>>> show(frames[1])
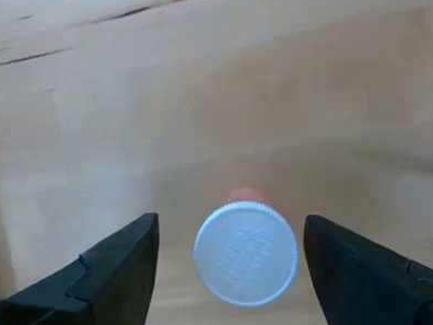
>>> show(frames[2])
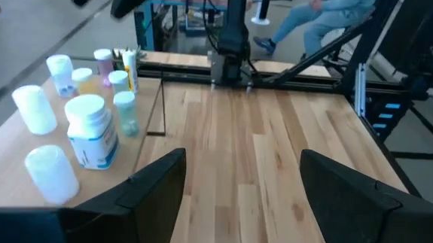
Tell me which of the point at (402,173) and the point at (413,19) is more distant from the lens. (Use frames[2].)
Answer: The farther one is the point at (413,19).
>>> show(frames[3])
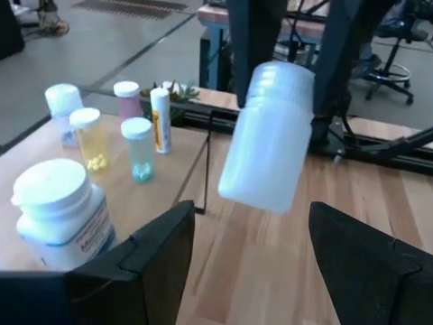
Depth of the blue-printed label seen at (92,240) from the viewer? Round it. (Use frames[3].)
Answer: It's about 20 cm away.
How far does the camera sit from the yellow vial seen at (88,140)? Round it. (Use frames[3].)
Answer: Roughly 29 cm.
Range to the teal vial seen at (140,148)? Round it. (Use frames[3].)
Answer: Maybe 27 cm.
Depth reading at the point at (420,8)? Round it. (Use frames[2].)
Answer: Approximately 234 cm.
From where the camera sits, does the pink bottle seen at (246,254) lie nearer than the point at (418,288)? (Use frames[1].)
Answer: Nope.
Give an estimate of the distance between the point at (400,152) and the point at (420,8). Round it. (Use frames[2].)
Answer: ~164 cm
